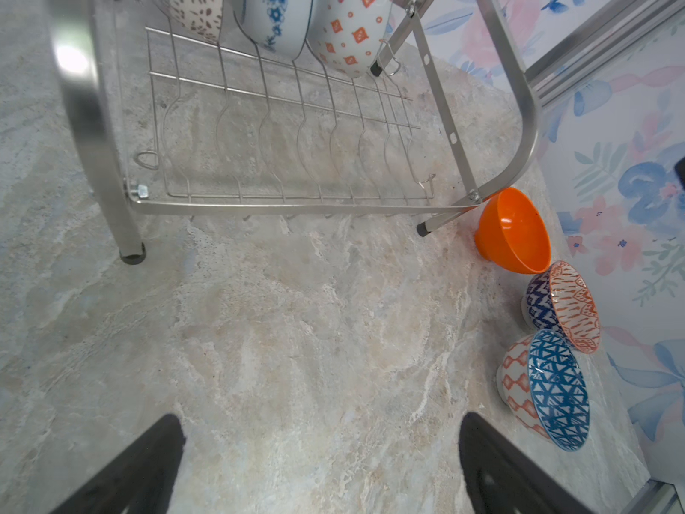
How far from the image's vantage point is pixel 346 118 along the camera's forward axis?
1.172ft

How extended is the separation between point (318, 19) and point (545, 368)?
0.44 meters

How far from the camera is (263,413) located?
0.21 m

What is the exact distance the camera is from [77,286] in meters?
0.17

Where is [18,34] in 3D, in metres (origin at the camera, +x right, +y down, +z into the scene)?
(-0.235, -0.152, 0.194)

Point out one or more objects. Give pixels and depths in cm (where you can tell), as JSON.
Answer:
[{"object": "orange bowl", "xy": [512, 232]}, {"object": "worktop", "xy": [272, 334], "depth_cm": 23.2}]

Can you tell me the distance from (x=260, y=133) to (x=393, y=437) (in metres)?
0.30

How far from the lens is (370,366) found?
0.28m

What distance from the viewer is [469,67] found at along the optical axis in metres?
0.59

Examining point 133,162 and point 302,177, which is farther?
point 302,177

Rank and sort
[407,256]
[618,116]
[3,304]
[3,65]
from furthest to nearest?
[618,116]
[407,256]
[3,65]
[3,304]

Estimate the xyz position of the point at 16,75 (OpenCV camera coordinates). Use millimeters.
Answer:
(-228, -120, 187)

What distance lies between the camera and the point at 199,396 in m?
0.19

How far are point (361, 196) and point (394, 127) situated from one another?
0.14m

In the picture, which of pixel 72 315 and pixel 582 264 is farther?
pixel 582 264

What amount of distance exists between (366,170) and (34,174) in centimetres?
29.3

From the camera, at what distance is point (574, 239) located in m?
0.65

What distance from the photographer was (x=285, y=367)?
0.23 m
